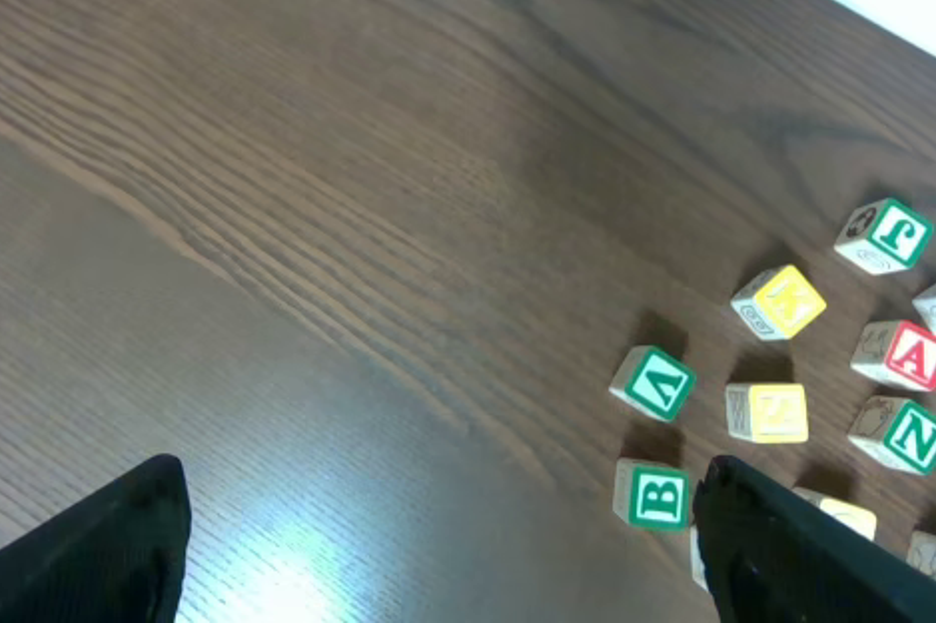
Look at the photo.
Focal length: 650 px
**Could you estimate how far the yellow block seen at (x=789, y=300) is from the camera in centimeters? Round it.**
roughly 35 centimeters

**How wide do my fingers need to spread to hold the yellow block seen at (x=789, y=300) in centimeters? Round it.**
roughly 3 centimeters

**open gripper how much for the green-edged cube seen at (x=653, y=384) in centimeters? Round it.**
roughly 4 centimeters

